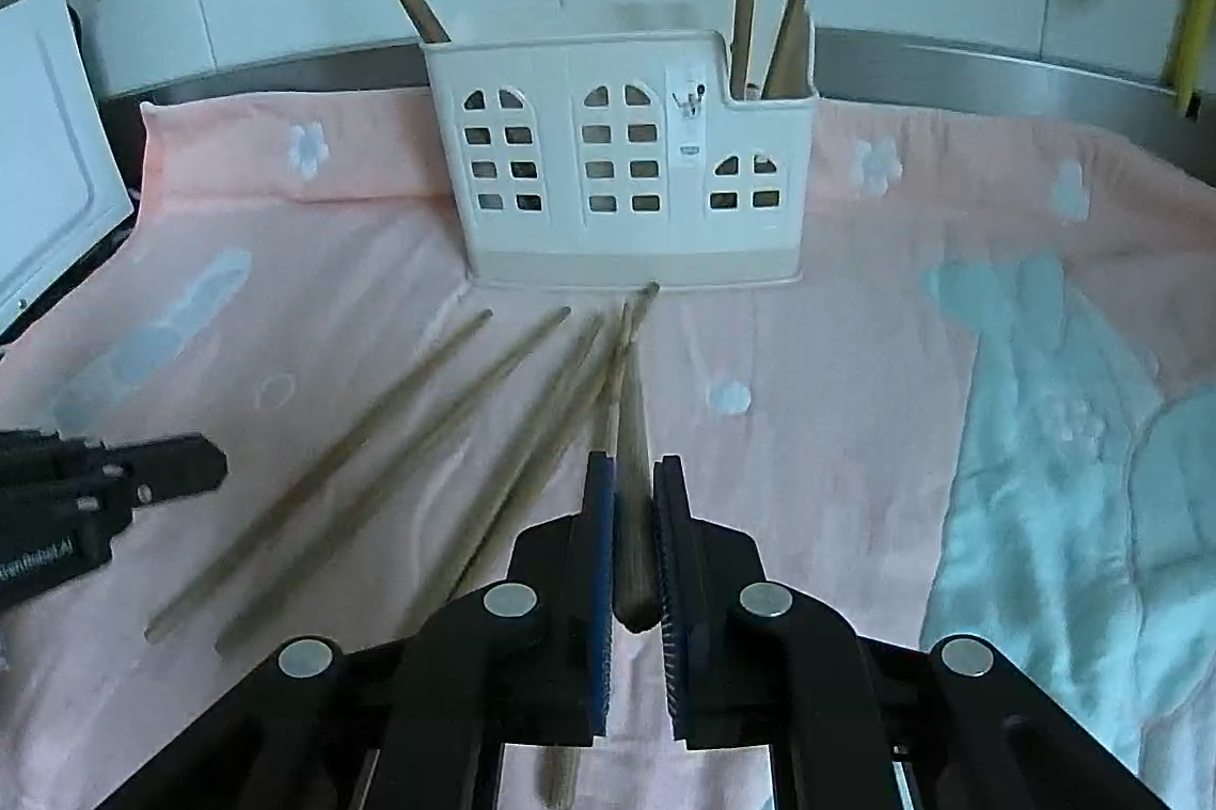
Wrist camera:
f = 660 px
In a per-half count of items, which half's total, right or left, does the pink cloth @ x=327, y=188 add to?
left

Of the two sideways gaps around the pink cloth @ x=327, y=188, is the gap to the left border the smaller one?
yes

